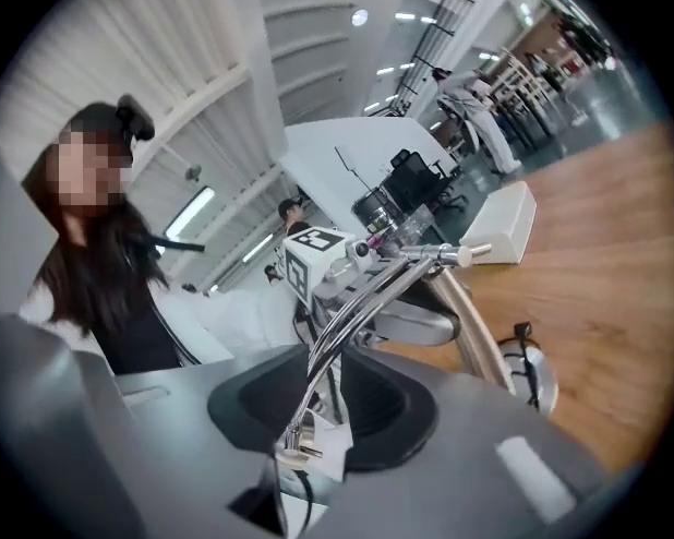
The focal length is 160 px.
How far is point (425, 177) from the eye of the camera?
2.16m

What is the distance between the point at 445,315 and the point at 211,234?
11.501ft

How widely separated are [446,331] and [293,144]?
3.54 meters

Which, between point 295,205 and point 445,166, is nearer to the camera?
point 295,205

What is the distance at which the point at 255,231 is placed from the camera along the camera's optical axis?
13.906 feet

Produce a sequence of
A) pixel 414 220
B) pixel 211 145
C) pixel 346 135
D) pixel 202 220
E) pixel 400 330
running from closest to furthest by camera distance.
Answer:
1. pixel 400 330
2. pixel 414 220
3. pixel 211 145
4. pixel 202 220
5. pixel 346 135

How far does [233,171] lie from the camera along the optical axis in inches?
79.48

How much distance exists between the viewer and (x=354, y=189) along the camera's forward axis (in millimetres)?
2754

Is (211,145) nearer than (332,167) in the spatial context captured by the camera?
Yes

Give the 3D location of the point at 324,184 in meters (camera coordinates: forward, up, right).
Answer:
(2.364, 1.304, -0.187)

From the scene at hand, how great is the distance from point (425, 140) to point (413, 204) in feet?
9.29

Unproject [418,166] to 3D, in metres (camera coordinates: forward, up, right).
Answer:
(2.143, 1.567, 1.259)

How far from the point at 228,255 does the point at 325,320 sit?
496.2 cm

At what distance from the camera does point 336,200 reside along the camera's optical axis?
2393 millimetres

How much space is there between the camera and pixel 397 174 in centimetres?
229.8

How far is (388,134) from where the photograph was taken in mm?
3119

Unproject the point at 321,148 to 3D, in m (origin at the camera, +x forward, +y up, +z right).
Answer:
(2.706, 2.296, -0.284)

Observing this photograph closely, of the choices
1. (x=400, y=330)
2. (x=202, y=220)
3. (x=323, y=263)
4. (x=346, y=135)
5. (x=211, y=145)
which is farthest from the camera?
(x=346, y=135)

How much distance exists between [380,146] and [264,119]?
2.56m

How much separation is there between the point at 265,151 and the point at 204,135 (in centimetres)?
111.3

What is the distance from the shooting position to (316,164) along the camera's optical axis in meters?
2.64

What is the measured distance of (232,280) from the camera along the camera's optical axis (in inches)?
172.06

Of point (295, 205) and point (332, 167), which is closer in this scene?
point (295, 205)
